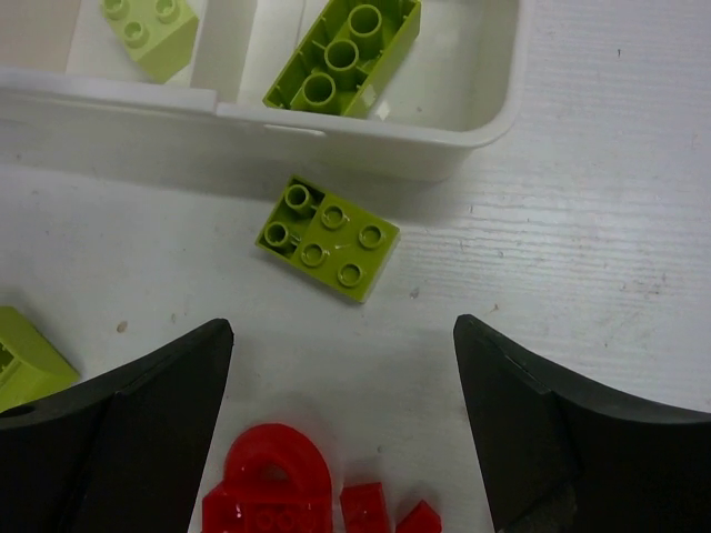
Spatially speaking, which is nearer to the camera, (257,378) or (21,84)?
(21,84)

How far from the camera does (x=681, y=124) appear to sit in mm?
173

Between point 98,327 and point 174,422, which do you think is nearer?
point 174,422

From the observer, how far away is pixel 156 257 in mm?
194

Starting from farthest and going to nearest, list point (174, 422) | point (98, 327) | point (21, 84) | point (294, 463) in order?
point (98, 327) > point (294, 463) > point (21, 84) > point (174, 422)

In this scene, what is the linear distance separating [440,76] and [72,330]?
7.76 inches

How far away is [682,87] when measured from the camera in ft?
0.573

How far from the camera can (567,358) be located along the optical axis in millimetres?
171

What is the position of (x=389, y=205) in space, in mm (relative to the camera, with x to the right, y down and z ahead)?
(13, -27, 184)

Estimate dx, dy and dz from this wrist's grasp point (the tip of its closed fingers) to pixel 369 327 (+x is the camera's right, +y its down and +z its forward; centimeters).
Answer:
(1.0, 0.4, 3.2)

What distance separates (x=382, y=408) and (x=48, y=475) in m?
0.130

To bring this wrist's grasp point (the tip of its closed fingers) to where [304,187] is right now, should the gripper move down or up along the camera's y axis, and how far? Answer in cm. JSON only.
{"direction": "up", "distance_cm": 5.0}

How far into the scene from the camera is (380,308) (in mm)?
181

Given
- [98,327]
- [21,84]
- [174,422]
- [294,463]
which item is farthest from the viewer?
[98,327]

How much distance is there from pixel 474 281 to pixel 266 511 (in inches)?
4.66

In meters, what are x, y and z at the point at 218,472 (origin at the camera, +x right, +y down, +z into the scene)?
(-0.058, 0.085, 0.183)

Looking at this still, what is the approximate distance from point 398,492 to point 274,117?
5.77 inches

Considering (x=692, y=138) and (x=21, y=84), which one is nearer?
(x=21, y=84)

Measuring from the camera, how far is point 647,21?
0.179 metres

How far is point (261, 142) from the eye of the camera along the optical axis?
0.158m

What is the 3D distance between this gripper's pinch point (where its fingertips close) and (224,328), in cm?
3.9

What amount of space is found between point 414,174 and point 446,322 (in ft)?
0.197

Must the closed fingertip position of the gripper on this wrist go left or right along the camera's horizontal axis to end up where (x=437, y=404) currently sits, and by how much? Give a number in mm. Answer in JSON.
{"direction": "right", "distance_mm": 37}

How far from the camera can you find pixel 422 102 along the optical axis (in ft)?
0.607

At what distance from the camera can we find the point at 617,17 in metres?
0.180

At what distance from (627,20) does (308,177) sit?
14.7cm

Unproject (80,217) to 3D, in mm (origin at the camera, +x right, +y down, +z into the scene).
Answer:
(-128, -24, 201)
